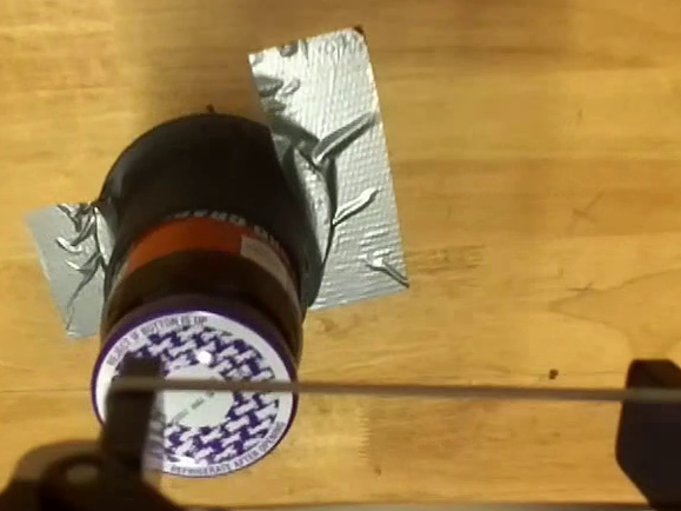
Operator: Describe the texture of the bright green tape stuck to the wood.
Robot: The tape is silver rather than green, and it looks wrinkled with a fine woven texture.
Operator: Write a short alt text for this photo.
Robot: A jar with a purple and white lid sits in a black holder taped to a wooden surface.
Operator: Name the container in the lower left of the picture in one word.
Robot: Jar
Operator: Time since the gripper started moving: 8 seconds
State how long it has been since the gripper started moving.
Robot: It has been 8 seconds since the gripper started moving.
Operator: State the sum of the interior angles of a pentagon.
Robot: The interior angles of a pentagon add up to 540 degrees.
Operator: Which has the larger distance to the camera, point [622, 463] or the black holder @ [181, 168]?
Robot: the black holder @ [181, 168]
